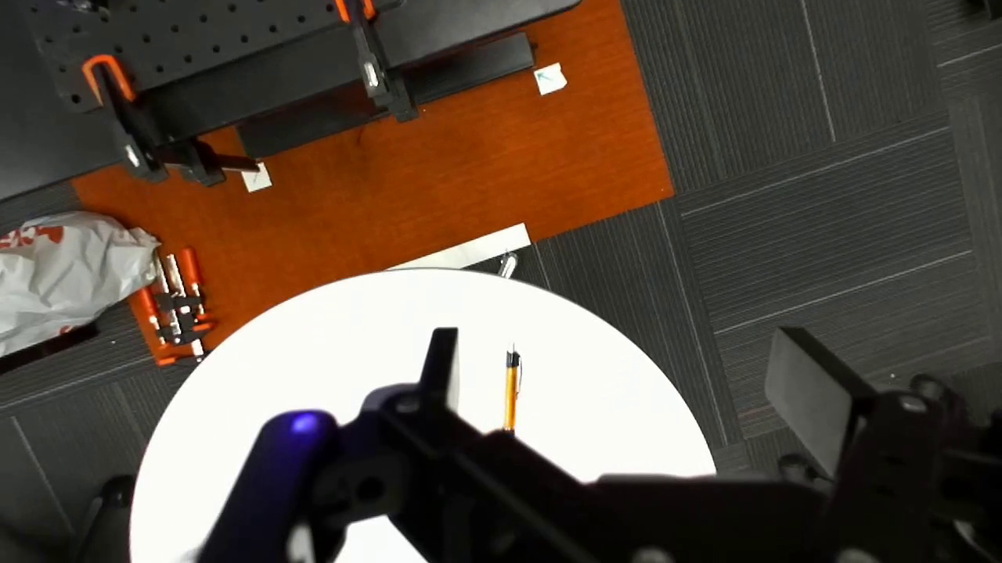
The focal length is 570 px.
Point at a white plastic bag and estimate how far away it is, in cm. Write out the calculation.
Location: (74, 260)
Edge pixels: (49, 216), (88, 322)
Apparent size = √((88 − 49)² + (322 − 216)²) = 113 px
Actual size ≈ 21.6 cm
Depth = focal length × actual size ÷ apparent size = 570 × 21.6 ÷ 113 = 109.0 cm
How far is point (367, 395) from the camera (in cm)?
56.5
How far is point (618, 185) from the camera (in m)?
1.288
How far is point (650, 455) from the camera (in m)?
0.612
